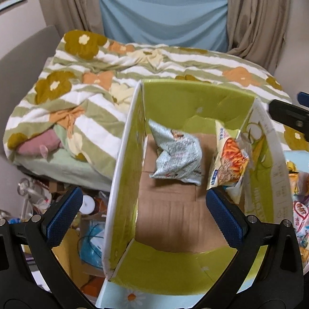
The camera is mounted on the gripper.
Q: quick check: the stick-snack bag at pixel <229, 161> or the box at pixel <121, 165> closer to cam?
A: The box.
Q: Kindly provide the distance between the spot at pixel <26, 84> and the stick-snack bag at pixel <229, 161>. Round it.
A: 112 centimeters.
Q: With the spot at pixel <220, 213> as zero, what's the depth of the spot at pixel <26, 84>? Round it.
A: 51 centimeters.
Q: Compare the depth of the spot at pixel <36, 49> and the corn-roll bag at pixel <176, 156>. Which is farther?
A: The spot at pixel <36, 49>.
